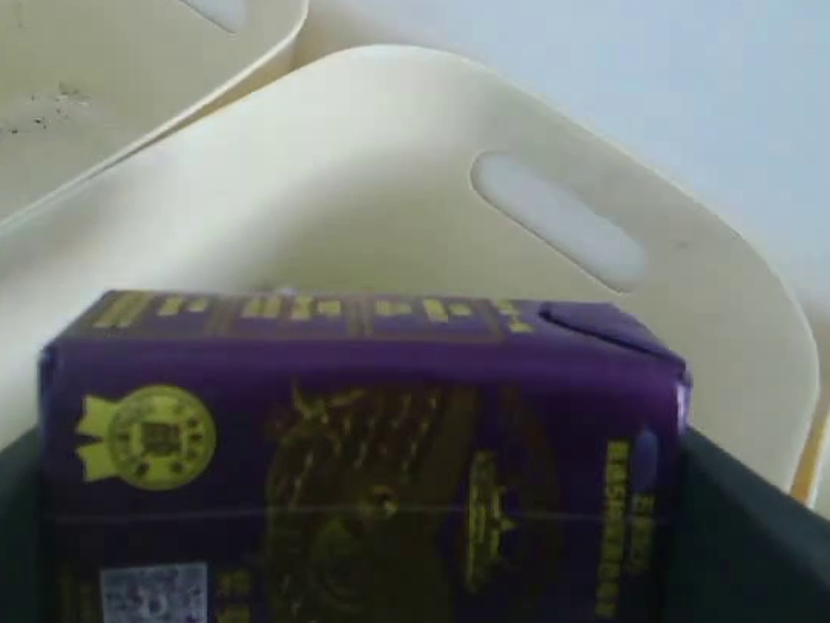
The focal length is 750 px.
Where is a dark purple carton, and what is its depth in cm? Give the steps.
Pixel: (304, 476)
Edge pixels: (43, 474), (674, 474)
Size in pixels = 674 - 43 = 631 px
True size ~ 7.7 cm
Depth = focal length * true size / size in pixels = 750 * 7.7 / 631 = 9.2 cm
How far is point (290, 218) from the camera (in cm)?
28.6
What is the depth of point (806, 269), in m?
0.255
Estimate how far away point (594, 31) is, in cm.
25.4
